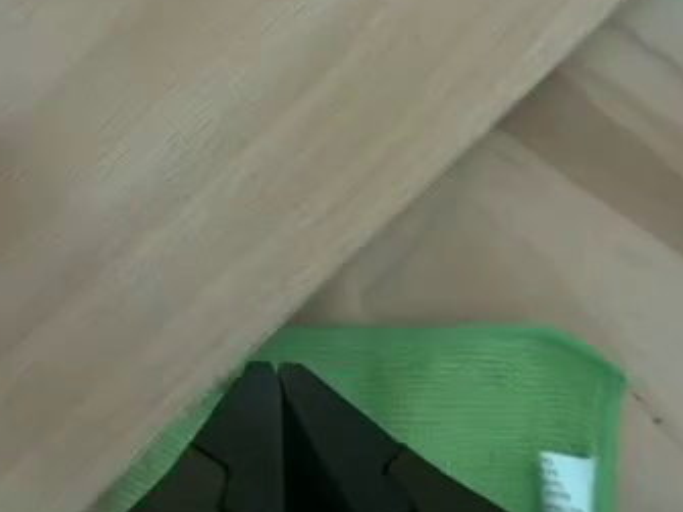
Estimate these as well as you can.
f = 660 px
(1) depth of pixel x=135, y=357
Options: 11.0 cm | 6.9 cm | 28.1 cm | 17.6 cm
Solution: 17.6 cm
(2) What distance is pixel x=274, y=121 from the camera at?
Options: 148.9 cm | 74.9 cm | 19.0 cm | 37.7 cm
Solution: 19.0 cm
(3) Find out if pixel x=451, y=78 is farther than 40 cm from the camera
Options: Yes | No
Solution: No
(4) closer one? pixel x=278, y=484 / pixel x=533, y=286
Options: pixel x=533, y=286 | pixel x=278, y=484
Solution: pixel x=278, y=484
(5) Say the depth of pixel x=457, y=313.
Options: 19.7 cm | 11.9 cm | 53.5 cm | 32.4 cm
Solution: 19.7 cm
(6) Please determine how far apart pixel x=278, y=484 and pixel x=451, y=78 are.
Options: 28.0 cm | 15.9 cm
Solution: 15.9 cm
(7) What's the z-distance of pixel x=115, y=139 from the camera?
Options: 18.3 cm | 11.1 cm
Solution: 18.3 cm
